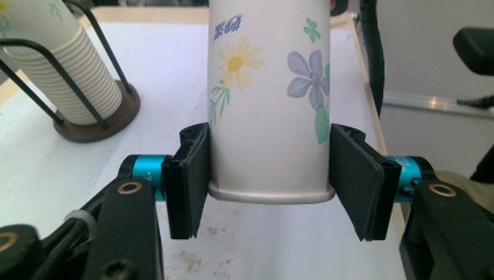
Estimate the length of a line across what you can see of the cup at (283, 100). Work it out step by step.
True span ≈ 4.8 cm
Endpoints: (208, 102), (328, 100)
Apparent span = √((328 − 208)² + (102 − 100)²) = 120 px
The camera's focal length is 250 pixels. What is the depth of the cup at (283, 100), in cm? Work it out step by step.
Depth = focal length × true span ÷ apparent span = 250 × 4.8 ÷ 120 = 10.0 cm
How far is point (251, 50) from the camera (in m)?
0.092
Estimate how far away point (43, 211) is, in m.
0.249
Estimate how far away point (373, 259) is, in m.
0.209
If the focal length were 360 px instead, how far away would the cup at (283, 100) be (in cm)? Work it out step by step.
Depth = focal length × true span ÷ apparent span = 360 × 4.8 ÷ 120 = 14.4 cm
